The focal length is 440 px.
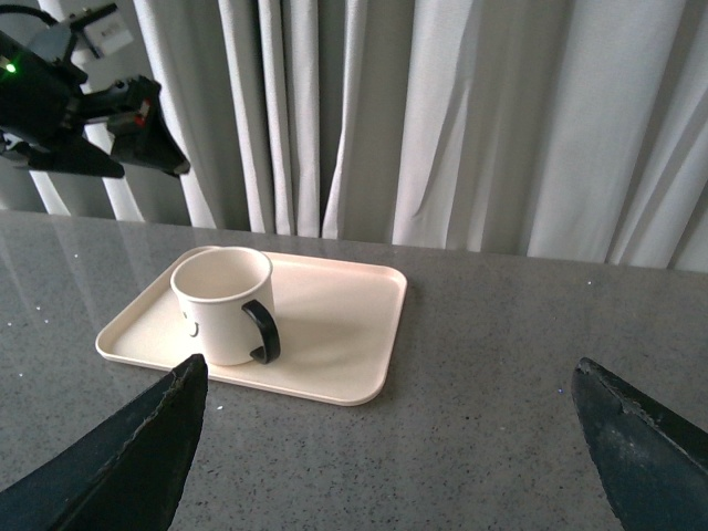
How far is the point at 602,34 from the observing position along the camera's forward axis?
44.1 cm

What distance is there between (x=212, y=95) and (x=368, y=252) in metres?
0.302

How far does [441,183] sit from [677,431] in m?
0.506

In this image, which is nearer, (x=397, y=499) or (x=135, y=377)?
(x=397, y=499)

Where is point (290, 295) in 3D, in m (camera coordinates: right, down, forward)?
(-0.078, 0.031, 0.535)

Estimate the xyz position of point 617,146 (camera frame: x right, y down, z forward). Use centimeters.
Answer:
(29.4, -13.9, 48.7)

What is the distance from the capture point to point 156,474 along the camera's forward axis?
0.255ft

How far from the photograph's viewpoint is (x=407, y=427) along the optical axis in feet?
1.221

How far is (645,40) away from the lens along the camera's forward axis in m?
0.427

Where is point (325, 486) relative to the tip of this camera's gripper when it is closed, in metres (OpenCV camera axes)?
(-0.029, 0.139, 0.229)

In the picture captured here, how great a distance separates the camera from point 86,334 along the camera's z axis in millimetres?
476

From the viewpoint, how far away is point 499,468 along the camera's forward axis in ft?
1.114

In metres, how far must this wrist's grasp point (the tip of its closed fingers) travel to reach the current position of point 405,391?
0.321

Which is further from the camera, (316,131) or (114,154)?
(316,131)

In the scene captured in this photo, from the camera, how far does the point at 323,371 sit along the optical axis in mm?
427

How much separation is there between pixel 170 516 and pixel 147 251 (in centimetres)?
60.8

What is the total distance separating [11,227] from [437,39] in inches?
27.58

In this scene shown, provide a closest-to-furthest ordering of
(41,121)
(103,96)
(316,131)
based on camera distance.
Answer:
(41,121) → (103,96) → (316,131)

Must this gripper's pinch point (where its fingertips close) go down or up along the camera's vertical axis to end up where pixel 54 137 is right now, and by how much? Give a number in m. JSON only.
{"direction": "up", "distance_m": 0.117}

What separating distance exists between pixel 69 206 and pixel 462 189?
2.091 ft

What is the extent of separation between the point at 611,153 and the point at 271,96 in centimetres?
40.5

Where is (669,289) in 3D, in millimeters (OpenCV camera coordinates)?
(394, 23, 545)

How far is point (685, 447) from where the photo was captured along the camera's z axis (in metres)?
0.071

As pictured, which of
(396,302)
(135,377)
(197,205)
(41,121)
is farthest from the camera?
(197,205)

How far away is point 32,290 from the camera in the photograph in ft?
1.797

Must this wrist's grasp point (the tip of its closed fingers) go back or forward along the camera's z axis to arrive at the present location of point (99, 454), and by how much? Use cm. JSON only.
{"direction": "back", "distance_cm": 3.3}
